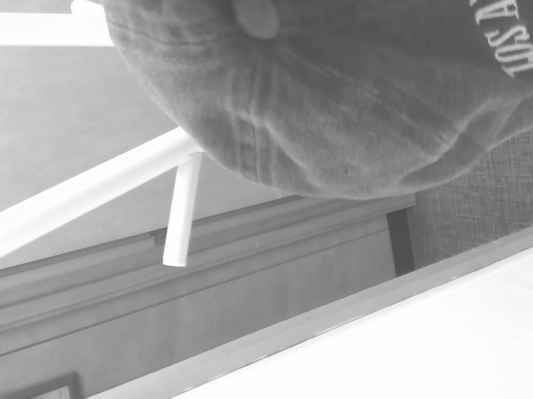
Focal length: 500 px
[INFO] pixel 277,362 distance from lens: 0.48 m.
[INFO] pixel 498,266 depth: 0.58 m.
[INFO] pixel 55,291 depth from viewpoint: 1.43 m.
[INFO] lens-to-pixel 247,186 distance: 1.53 m.
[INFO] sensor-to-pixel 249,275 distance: 1.63 m.
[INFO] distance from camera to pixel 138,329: 1.52 m.
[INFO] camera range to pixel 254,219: 1.60 m.
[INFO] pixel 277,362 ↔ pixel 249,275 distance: 1.16 m.
